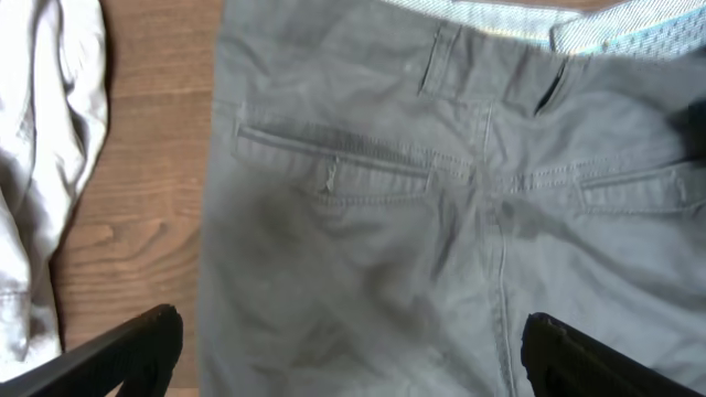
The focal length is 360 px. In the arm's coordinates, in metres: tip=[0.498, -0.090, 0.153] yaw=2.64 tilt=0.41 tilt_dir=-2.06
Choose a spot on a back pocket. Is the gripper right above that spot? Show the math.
Back pocket: pixel (665, 191)
Spot straight below the gripper: (354, 236)
Offset right in the image: about 0.218 m
Offset up in the image: about 0.034 m
Image right, in the arm's axes = (cos(yaw), sin(yaw)) = (cos(2.64), sin(2.64)) = (-0.877, 0.481)
Image up, in the arm's axes = (-sin(yaw), cos(yaw)) = (-0.481, -0.877)
Move = offset right * image right + offset up * image up = 0.218 * (-0.877, 0.481) + 0.034 * (-0.481, -0.877) = (-0.208, 0.075) m
Target = tip + move = (0.498, -0.090) + (-0.208, 0.075) = (0.290, -0.015) m
Length of the move = sqrt((-0.208)^2 + 0.075^2) = 0.221 m
Lined up (within 0.02 m)? 0.221 >= 0.02, so no
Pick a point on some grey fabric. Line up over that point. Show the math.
Grey fabric: pixel (457, 181)
Spot straight below the gripper: (354, 236)
Offset right in the image: about 0.071 m
Offset up in the image: about 0.040 m
Image right, in the arm's axes = (cos(yaw), sin(yaw)) = (cos(2.64), sin(2.64)) = (-0.877, 0.481)
Image up, in the arm's axes = (-sin(yaw), cos(yaw)) = (-0.481, -0.877)
Move = offset right * image right + offset up * image up = 0.071 * (-0.877, 0.481) + 0.040 * (-0.481, -0.877) = (-0.082, -0.001) m
Target = tip + move = (0.498, -0.090) + (-0.082, -0.001) = (0.416, -0.091) m
Length of the move = sqrt((-0.082)^2 + (-0.001)^2) = 0.082 m
Lined up to begin with (within 0.02 m)? 0.082 >= 0.02, so no
